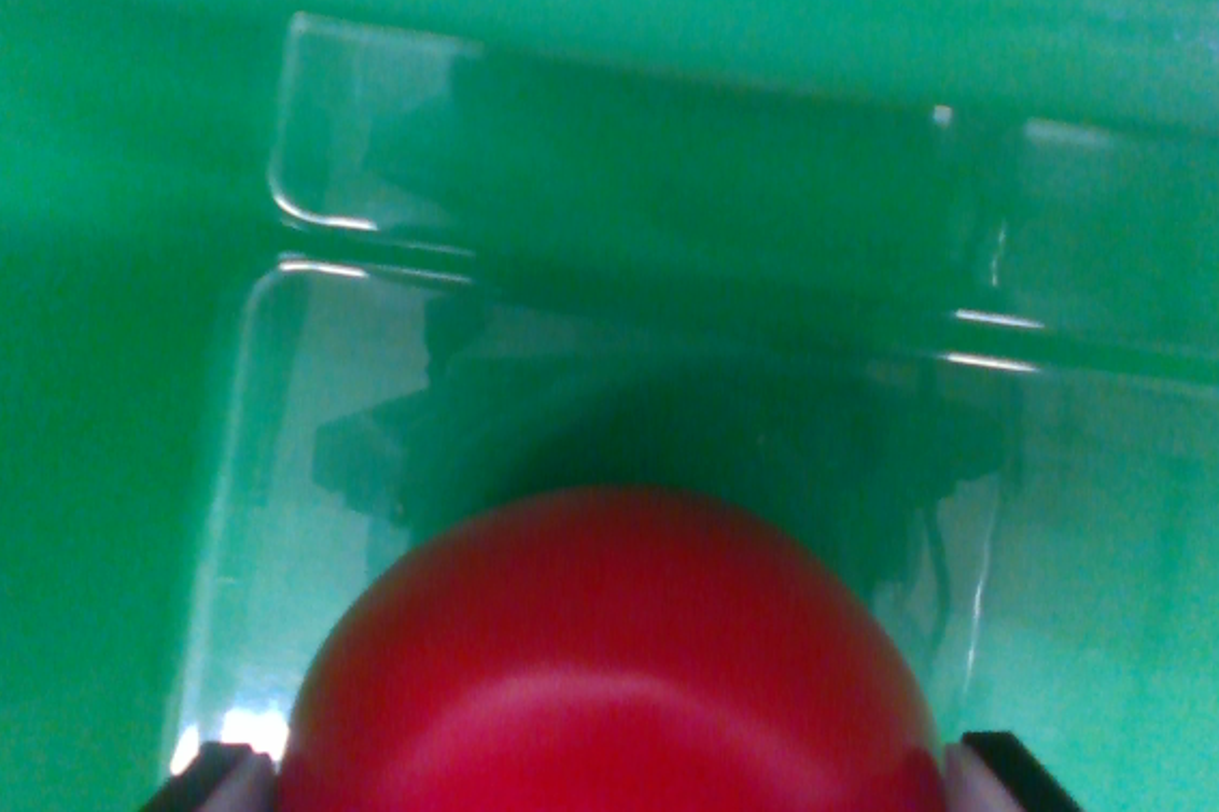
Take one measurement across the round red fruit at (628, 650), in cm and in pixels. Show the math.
Real span ≈ 6.1 cm
Opposite edges: (324, 650), (894, 650)
Span in pixels = 894 - 324 = 570 px
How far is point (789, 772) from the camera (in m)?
0.121
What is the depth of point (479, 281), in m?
0.184
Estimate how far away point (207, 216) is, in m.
0.176
